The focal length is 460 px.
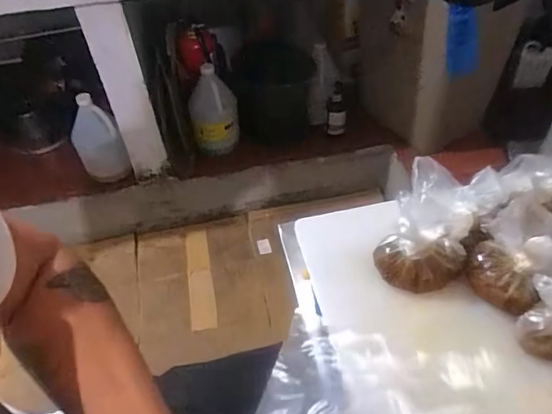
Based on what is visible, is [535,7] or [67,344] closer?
[67,344]

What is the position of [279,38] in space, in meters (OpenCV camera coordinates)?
(0.011, -0.507, 1.383)

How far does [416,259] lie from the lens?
47.0cm

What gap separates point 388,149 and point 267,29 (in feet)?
1.76

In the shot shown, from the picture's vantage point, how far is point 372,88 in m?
1.46

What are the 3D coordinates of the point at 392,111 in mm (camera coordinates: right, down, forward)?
(388, -319, 1545)

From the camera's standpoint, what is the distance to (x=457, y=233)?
45.8 centimetres

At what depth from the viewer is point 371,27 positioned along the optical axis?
134.6 centimetres

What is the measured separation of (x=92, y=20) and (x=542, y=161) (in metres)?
1.07

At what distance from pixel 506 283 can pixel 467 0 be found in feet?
3.27

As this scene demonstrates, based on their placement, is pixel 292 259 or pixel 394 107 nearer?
pixel 292 259

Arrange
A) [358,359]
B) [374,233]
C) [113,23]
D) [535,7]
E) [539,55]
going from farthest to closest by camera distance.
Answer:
[539,55] → [535,7] → [113,23] → [374,233] → [358,359]

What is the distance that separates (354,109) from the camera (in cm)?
155.9

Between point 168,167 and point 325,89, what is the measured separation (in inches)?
22.22

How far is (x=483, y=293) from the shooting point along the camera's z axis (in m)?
0.46

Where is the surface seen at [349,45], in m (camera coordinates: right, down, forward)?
(0.227, -0.501, 1.429)

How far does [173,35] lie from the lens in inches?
46.64

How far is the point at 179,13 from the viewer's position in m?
1.13

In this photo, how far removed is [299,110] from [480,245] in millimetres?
1155

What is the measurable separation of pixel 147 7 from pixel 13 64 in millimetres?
341

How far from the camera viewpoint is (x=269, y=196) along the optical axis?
1565mm

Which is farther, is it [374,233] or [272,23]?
[272,23]

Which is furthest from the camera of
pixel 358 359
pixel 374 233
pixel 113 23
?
pixel 113 23
